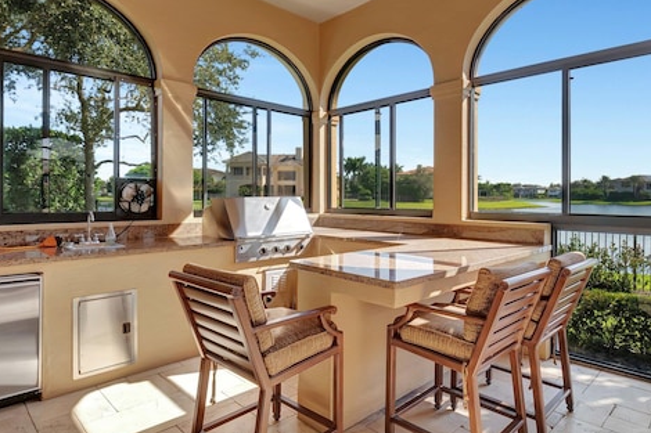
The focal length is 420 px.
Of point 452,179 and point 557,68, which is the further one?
point 452,179

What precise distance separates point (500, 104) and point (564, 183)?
2.92 ft

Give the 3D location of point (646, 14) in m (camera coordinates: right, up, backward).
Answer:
(2.26, 1.43, -2.80)

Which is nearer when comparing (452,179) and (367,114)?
(452,179)

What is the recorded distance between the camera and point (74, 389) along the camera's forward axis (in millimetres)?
2828

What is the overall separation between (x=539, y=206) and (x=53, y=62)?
13.1ft

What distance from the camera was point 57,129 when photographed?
134 inches

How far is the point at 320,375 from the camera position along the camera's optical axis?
2312 mm

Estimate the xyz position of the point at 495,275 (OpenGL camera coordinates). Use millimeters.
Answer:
(725, -252, -1754)

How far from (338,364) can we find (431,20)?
328 centimetres

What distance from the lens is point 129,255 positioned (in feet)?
9.98

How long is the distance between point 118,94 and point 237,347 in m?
2.90

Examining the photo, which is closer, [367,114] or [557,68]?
[557,68]

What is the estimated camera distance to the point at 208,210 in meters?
3.87

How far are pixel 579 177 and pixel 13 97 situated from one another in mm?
4291

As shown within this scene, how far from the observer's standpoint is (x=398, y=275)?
202 centimetres

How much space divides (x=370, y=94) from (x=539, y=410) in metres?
3.54

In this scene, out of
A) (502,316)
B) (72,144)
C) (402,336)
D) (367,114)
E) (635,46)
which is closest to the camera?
(502,316)

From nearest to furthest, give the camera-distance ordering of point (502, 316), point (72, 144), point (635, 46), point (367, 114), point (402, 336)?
point (502, 316) < point (402, 336) < point (635, 46) < point (72, 144) < point (367, 114)

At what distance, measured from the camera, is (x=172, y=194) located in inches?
153

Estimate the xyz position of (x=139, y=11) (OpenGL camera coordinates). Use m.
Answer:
(-1.59, 1.76, -3.62)

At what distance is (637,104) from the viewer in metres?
2.82

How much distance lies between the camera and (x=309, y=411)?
2159 millimetres
